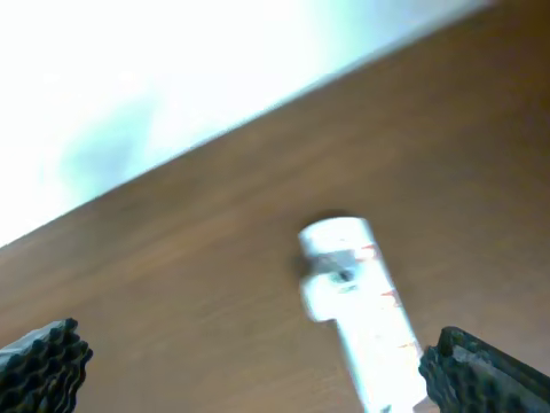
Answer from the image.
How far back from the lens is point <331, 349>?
420 mm
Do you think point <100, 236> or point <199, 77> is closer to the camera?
Point <199, 77>
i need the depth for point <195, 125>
512 mm
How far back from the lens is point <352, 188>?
468 mm
